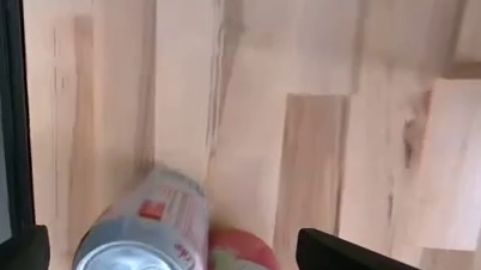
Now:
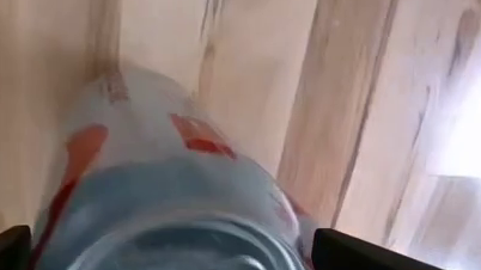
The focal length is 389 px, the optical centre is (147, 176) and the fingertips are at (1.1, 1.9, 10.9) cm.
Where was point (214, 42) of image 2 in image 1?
[215, 149]
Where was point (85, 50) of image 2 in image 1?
[134, 159]
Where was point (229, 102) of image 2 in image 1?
[230, 185]
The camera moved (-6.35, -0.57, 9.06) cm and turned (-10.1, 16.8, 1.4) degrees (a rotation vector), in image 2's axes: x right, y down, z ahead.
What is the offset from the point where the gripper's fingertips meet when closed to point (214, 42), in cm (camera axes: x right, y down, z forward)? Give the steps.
In image 1: (215, 149)
Lens distortion: small
Without the rotation = (215, 149) rotated by (10.1, -16.8, -1.4) degrees = (98, 78)
Disparity in x = 98 - 214 = -116 px
Pixels from centre = 98 - 147 = -49 px
Depth = (focal length * move right - pixels from centre * move ahead) / disparity = (389 * (-6.35) - (-49) * 9.06) / (-116) = (-2470.15 - (-443.94)) / (-116) = -2026.21 / (-116) = 17.5 cm
Right of the camera = (x - centre x) * depth / focal length = (214 - 147) * 17.5 / 389 = 3.0 cm
Down from the camera = (y - centre y) * depth / focal length = (42 - 176) * 17.5 / 389 = -6.0 cm
From the fingertips = (right, down, depth) - fingertips = (3.0, -6.0, 17.5) - (1.1, 1.9, 10.9) = (1.9, -7.9, 6.6) cm
If I closed now, would that point be between the fingertips? no
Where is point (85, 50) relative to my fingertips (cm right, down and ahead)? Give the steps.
In image 1: (134, 159)
Lens distortion: small
Without the rotation = (134, 159) rotated by (10.1, -16.8, -1.4) degrees = (12, 87)
Disparity in x = 12 - 85 = -73 px
Pixels from centre = 12 - 147 = -135 px
Depth = (focal length * move right - pixels from centre * move ahead) / disparity = (389 * (-6.35) - (-135) * 9.06) / (-73) = (-2470.15 - (-1223.1)) / (-73) = -1247.05 / (-73) = 17.1 cm
Right of the camera = (x - centre x) * depth / focal length = (85 - 147) * 17.1 / 389 = -2.7 cm
Down from the camera = (y - centre y) * depth / focal length = (50 - 176) * 17.1 / 389 = -5.5 cm
From the fingertips = (right, down, depth) - fingertips = (-2.7, -5.5, 17.1) - (1.1, 1.9, 10.9) = (-3.8, -7.4, 6.2) cm
If I closed now, would that point be between the fingertips? no
